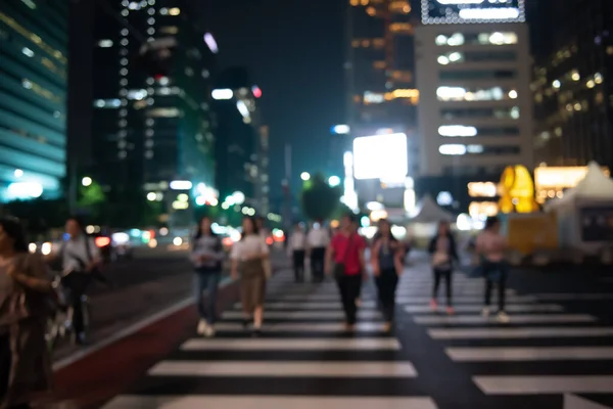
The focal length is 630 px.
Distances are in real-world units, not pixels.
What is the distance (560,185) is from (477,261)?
211 ft

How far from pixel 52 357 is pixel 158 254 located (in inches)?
1251

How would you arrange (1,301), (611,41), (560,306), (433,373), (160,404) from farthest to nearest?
(611,41)
(560,306)
(433,373)
(160,404)
(1,301)

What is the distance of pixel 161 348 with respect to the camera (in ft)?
28.9

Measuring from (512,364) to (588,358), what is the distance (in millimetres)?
1070

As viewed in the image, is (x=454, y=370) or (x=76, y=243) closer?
(x=454, y=370)

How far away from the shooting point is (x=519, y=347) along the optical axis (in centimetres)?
840

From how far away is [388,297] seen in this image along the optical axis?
9945mm

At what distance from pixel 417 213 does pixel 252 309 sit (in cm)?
2975

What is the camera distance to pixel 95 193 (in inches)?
2675

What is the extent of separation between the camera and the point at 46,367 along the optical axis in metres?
4.68

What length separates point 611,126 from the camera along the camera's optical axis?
7538cm

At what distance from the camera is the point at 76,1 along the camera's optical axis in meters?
15.4

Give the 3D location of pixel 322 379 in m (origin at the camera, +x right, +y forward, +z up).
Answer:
(0.17, 6.70, -1.85)

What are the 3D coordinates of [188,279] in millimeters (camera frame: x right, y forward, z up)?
(-3856, 20703, -2454)

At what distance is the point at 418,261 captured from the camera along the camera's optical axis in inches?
1272

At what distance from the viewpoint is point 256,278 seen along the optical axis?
960 cm

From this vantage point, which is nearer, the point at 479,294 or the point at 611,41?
the point at 479,294

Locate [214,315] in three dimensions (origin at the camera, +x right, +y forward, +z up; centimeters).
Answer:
(-144, 985, -172)

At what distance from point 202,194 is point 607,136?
5982 centimetres

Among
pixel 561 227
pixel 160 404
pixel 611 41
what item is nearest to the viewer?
pixel 160 404

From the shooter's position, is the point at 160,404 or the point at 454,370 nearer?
the point at 160,404

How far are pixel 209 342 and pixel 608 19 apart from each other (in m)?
80.3
